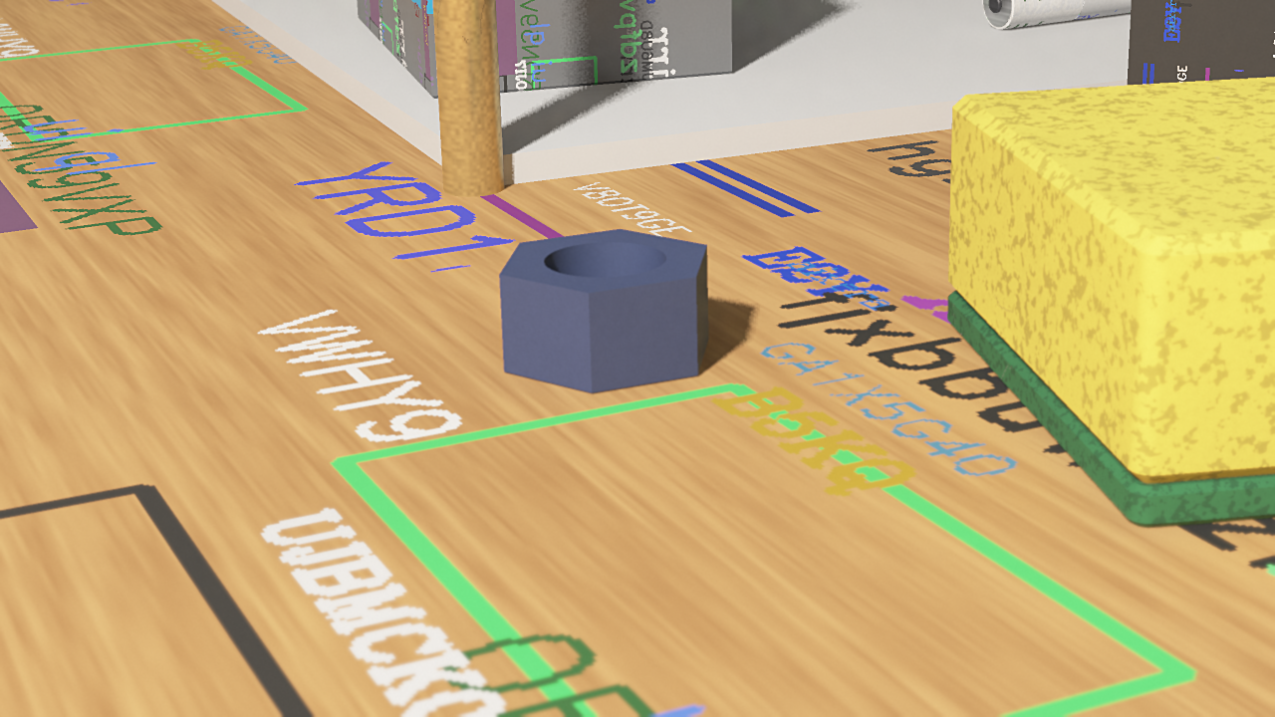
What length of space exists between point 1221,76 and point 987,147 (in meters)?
0.15

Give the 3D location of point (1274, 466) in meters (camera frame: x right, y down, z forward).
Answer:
(0.085, 0.014, 0.286)

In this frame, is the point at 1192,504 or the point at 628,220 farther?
the point at 628,220

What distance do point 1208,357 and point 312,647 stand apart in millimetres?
121

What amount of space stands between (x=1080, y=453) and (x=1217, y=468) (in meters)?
0.03

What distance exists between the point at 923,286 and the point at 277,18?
11.93 inches

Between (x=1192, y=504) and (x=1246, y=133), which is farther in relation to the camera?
(x=1246, y=133)

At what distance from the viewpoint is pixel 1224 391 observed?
28.1 cm

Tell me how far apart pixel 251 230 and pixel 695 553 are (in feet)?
0.61

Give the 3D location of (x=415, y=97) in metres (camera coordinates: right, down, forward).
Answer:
(-0.054, -0.064, 0.525)

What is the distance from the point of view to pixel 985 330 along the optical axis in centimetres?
34.9

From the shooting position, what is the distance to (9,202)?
0.47m

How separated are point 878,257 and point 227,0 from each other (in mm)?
340

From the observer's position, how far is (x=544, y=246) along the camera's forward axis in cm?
36.1

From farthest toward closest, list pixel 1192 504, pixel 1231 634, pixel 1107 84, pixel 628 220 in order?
pixel 1107 84
pixel 628 220
pixel 1192 504
pixel 1231 634

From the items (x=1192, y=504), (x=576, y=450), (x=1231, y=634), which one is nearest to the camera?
(x=1231, y=634)

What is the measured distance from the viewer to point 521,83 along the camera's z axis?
52.7 centimetres

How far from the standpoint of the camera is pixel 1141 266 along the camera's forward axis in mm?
276

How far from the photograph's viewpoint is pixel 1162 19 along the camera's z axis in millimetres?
469

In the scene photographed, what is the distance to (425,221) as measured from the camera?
17.41 inches

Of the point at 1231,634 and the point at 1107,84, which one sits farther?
the point at 1107,84

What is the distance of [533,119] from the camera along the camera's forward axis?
0.50 m

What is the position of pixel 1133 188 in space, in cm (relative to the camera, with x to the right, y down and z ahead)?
(6.9, -2.4, 29.8)
